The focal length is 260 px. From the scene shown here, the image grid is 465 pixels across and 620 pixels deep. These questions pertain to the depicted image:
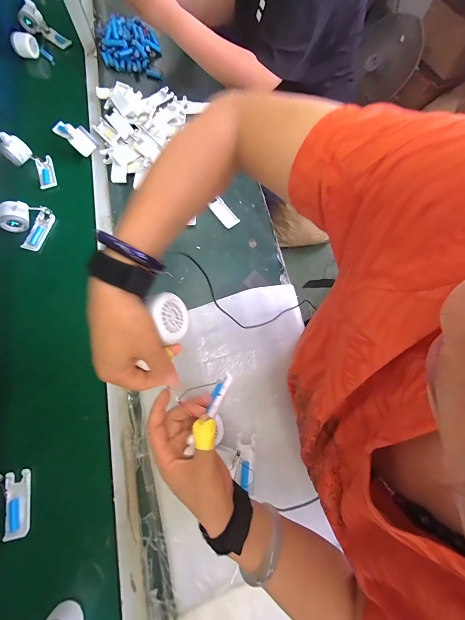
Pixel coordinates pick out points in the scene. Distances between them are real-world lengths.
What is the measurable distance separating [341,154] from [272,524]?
1.276 ft

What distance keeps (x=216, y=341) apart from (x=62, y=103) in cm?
102.2

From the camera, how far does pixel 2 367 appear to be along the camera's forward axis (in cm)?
58.8

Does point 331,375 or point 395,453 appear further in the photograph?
point 331,375

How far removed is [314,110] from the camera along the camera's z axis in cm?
21.9

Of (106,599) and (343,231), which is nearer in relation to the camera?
(343,231)

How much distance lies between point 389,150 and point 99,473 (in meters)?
0.701

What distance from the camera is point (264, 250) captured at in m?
0.658

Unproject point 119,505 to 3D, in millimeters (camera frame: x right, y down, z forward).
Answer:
(-209, 357, 501)

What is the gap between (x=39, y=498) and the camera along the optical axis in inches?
19.37

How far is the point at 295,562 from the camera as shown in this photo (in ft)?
1.041

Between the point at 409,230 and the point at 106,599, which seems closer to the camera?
the point at 409,230

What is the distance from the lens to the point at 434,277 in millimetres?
159

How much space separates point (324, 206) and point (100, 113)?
833mm

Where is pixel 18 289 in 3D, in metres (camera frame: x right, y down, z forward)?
(-0.591, -0.062, 0.698)

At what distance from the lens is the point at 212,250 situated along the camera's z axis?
64.8cm

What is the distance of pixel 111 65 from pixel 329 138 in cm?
98.4

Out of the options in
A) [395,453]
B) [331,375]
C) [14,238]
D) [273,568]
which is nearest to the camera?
[395,453]

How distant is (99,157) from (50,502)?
796 mm

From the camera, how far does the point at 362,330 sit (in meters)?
0.209

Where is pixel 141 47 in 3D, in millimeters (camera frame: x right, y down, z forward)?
(-284, -826, 756)

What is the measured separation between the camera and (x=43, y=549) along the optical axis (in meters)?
0.632

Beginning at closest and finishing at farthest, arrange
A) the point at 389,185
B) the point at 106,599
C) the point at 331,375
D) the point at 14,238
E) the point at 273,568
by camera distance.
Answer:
the point at 389,185 → the point at 331,375 → the point at 273,568 → the point at 106,599 → the point at 14,238
